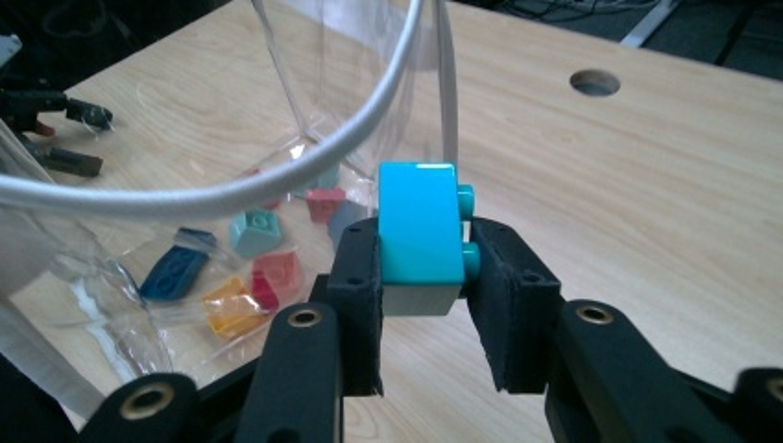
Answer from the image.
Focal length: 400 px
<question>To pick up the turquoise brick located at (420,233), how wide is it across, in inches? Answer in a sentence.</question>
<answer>Edge to edge, the turquoise brick located at (420,233) spans 0.8 inches.</answer>
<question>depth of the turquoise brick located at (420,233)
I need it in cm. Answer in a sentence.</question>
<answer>In this image, the depth of the turquoise brick located at (420,233) is roughly 9.7 centimetres.</answer>
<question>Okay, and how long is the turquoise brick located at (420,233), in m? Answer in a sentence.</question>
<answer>Physically, the turquoise brick located at (420,233) is about 0.041 metres in length.</answer>
